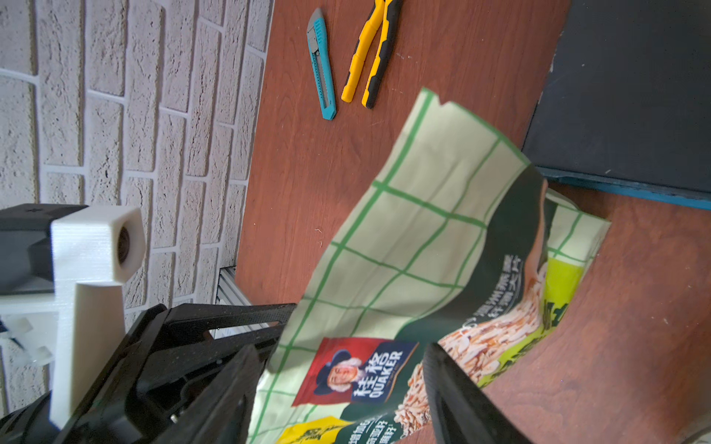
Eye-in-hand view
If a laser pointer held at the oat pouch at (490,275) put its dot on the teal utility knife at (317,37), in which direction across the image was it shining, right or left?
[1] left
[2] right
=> 1
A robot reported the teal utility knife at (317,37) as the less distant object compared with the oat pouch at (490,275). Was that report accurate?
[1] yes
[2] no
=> 2
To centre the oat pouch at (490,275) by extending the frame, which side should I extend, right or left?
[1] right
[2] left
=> 1
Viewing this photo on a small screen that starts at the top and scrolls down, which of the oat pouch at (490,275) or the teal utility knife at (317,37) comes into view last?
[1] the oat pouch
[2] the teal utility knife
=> 1
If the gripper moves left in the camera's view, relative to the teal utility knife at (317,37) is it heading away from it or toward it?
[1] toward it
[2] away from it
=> 1
